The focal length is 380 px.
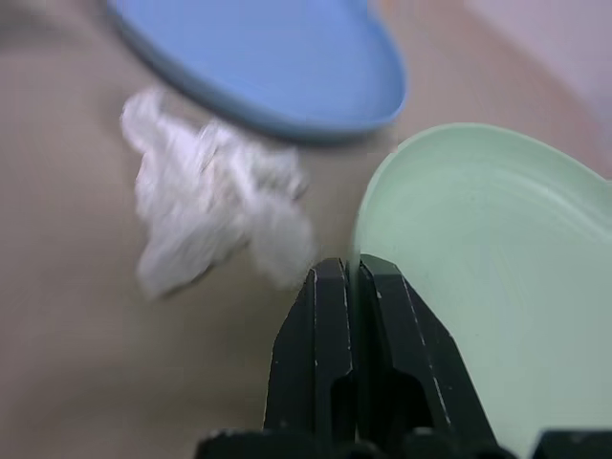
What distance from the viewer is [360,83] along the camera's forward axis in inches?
9.59

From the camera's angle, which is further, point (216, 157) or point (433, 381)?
point (216, 157)

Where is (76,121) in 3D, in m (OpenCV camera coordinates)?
(-0.086, -0.041, 0.143)

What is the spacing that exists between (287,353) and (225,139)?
0.104 metres

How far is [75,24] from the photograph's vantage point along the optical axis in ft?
0.531

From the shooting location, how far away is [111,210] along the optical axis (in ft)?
0.432

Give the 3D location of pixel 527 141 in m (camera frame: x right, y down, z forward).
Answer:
(0.108, -0.042, 0.180)

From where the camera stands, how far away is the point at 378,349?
2.70 inches

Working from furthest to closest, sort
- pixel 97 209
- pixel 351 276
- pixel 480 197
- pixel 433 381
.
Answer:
pixel 480 197
pixel 97 209
pixel 351 276
pixel 433 381

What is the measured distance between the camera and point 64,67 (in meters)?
0.151

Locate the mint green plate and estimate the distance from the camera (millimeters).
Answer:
(488, 288), 145 millimeters

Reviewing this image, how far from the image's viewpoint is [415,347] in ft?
0.217

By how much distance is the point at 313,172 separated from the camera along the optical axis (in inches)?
7.10

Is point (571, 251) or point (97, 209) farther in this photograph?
point (571, 251)

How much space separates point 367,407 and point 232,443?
30 millimetres

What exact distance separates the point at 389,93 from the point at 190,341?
19.9cm

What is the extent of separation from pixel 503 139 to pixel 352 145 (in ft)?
0.240

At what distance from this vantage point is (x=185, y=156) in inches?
5.44
